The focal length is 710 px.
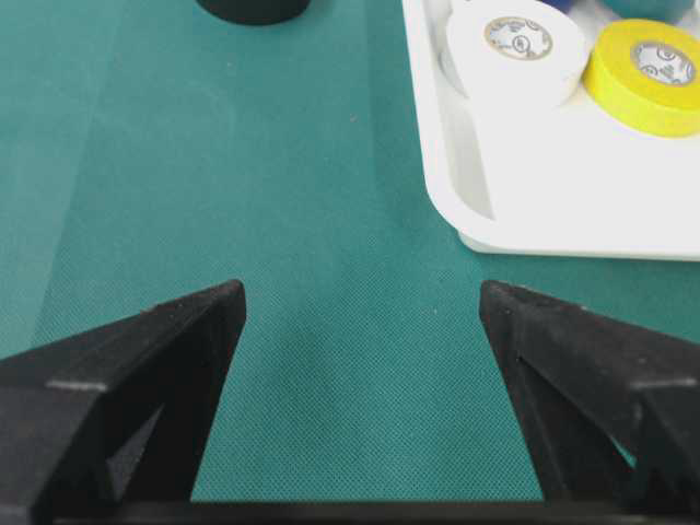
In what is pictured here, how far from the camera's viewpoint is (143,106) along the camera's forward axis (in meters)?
0.361

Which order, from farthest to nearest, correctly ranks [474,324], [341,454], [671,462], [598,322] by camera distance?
1. [474,324]
2. [341,454]
3. [598,322]
4. [671,462]

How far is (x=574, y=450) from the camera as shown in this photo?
4.74 inches

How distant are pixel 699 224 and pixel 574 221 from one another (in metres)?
0.060

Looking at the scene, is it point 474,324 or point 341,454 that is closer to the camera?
point 341,454

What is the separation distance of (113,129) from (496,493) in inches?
9.66

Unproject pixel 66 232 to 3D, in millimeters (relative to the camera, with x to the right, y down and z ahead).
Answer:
(-123, -18, 313)

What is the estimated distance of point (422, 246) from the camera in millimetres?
318

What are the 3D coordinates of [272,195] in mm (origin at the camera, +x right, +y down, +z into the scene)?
(-34, -36, 331)

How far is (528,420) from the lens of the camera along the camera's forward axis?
0.422ft

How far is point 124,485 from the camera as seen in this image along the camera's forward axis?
0.116 meters

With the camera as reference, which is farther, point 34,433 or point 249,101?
point 249,101

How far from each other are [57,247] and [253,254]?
0.277 feet

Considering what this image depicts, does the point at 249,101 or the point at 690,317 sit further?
the point at 249,101

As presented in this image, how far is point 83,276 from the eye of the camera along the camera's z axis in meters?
0.300

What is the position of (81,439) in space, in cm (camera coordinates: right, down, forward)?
(-3.0, 1.9, 8.1)

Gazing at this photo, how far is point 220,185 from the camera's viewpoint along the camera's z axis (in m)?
0.333

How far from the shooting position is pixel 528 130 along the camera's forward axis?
0.366m

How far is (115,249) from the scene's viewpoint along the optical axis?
30.9 cm

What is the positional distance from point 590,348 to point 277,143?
0.267 m

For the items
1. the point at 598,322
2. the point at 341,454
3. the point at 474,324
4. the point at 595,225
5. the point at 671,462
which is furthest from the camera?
the point at 595,225

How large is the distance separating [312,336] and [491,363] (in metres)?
0.073

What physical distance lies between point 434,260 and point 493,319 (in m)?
0.169
